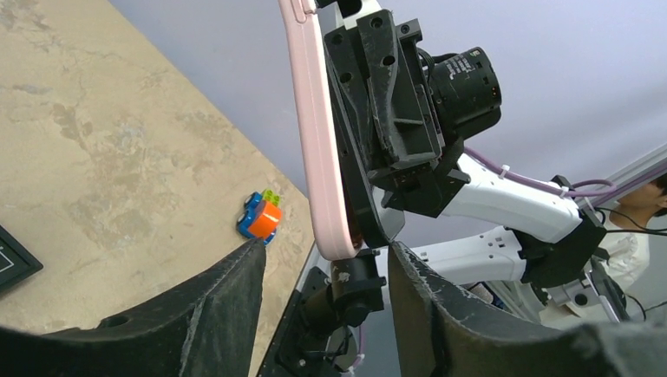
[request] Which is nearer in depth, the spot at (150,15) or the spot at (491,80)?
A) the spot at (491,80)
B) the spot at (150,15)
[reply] A
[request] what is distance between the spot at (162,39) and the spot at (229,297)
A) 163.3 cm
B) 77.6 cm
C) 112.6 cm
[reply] B
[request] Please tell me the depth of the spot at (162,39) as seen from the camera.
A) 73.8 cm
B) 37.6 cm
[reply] A
